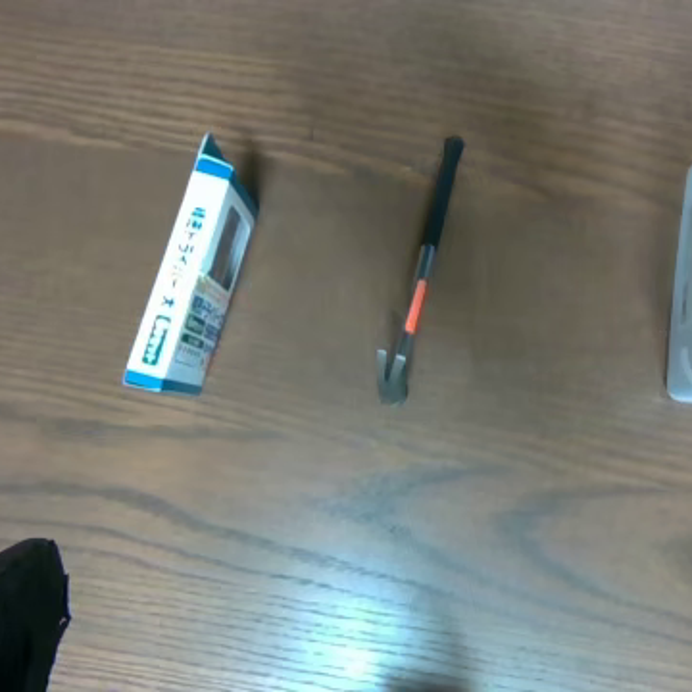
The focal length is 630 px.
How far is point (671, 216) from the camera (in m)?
0.421
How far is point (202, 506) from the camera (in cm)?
40.0
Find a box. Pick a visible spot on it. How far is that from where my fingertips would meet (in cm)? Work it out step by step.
Where the fingertips would meet: pixel (403, 568), depth ≈ 9.5 cm
Box: pixel (216, 222), depth ≈ 34.9 cm
Ahead = object depth - fingertip depth = 34.9 - 9.5 = 25.4 cm
Right of the fingertips ≈ -10.7 cm
Down from the fingertips ≈ -10.4 cm
Straight-line distance = √(ahead² + right² + down²) = √(25.4² + (-10.7)² + (-10.4)²) = 29.5 cm
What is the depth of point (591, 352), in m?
0.408
